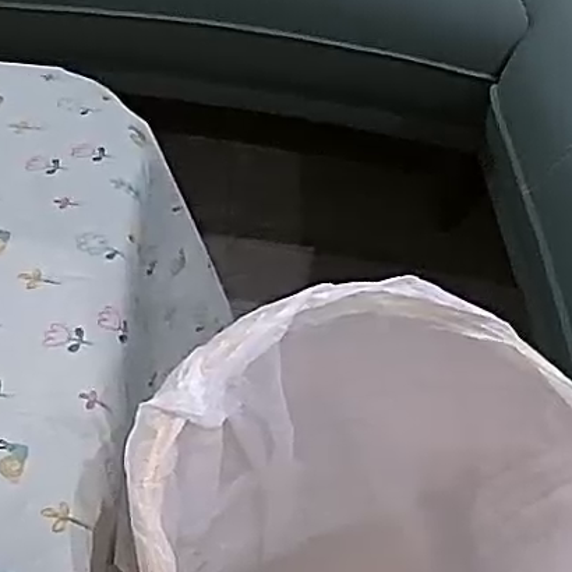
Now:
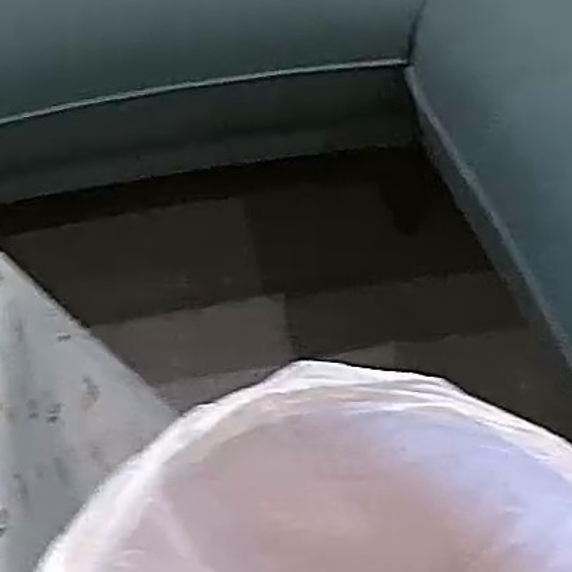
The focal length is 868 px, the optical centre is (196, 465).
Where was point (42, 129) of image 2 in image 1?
[156, 32]
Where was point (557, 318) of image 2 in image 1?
out of view
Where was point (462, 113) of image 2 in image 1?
[534, 138]
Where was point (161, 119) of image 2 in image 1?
[263, 58]
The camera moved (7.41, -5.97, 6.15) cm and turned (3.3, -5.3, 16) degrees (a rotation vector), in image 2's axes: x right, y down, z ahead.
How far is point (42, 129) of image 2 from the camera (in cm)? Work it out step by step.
Same point in image 1: (156, 32)
Lens distortion: too large to triangulate
Estimated depth ≈ 84.6 cm
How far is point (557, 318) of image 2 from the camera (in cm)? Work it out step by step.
Same point in image 1: out of view, so can't triangulate
Estimated depth ≈ 59.5 cm
